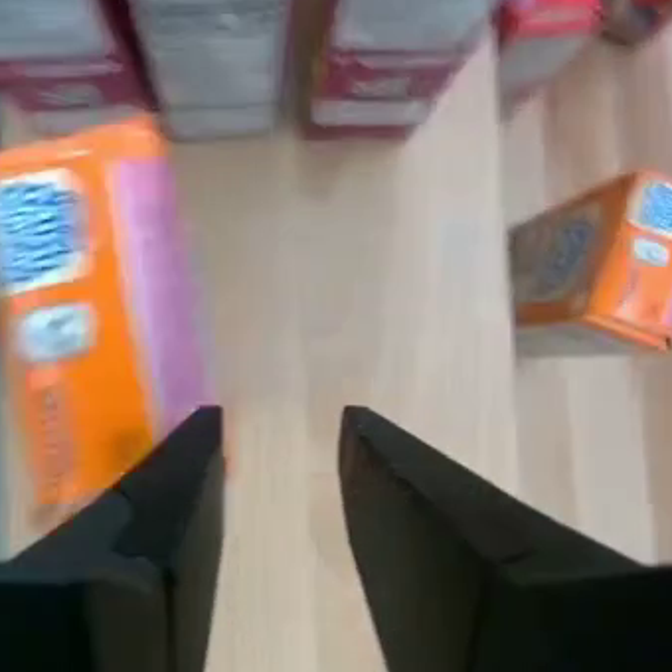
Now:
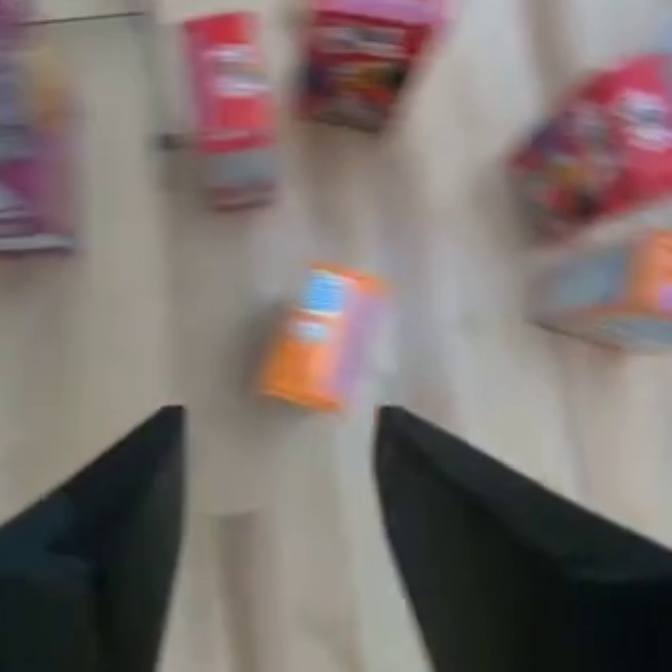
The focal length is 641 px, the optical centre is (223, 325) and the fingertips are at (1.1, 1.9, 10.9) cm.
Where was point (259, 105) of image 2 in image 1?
out of view
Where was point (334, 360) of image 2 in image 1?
[671, 286]
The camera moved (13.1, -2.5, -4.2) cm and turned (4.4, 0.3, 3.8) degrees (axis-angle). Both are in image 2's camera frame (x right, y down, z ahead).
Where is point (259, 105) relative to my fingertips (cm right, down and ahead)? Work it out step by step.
In image 1: out of view, so can't triangulate
Depth by eye ≈ 32.4 cm
Right of the camera = (x − centre x) × depth ÷ focal length = (259 − 223) × 32.4 ÷ 641 = 1.8 cm
Down from the camera = (y − centre y) × depth ÷ focal length = (105 − 325) × 32.4 ÷ 641 = -11.1 cm
From the fingertips = (right, down, depth) − fingertips = (1.8, -11.1, 32.4) − (1.1, 1.9, 10.9) = (0.7, -13.0, 21.5) cm
Is that point where the fingertips would close? no
